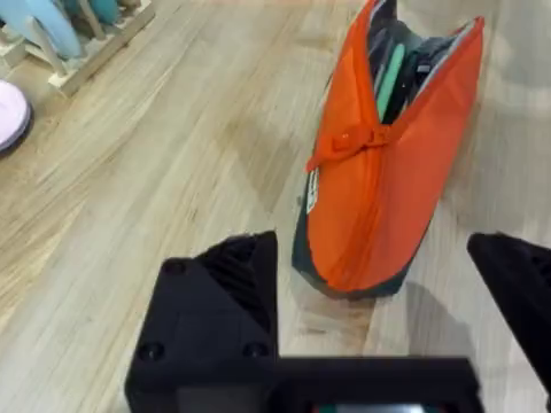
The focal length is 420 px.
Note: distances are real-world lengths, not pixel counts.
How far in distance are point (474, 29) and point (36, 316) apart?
35.8cm

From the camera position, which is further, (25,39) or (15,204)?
(25,39)

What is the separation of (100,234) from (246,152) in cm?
12.9

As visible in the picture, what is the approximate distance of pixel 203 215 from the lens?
1.040 feet

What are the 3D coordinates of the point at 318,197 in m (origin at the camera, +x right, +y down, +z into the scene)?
(0.027, -0.005, 0.265)

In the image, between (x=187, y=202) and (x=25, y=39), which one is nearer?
(x=187, y=202)

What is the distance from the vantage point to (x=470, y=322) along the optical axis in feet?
0.926

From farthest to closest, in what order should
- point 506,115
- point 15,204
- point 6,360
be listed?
point 506,115 → point 15,204 → point 6,360

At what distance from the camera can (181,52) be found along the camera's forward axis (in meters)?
0.395

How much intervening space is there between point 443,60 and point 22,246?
0.320 m

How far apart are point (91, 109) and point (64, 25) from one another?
0.069m

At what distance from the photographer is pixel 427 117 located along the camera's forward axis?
10.19 inches

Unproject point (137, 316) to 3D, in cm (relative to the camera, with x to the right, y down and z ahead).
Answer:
(-9.3, 7.4, 28.2)

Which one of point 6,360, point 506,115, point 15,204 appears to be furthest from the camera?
point 506,115

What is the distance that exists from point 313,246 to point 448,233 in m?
0.114

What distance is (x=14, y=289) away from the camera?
0.289m

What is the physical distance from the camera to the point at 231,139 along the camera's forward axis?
1.148ft

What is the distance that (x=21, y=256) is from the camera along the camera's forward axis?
30.0 cm

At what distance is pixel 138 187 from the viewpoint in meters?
0.327

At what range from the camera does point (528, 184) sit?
33.4 cm

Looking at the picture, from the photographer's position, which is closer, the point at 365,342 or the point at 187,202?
the point at 365,342

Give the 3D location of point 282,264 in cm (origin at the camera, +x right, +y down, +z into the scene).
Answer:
(0.5, 4.2, 29.9)

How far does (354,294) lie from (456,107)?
5.67 inches
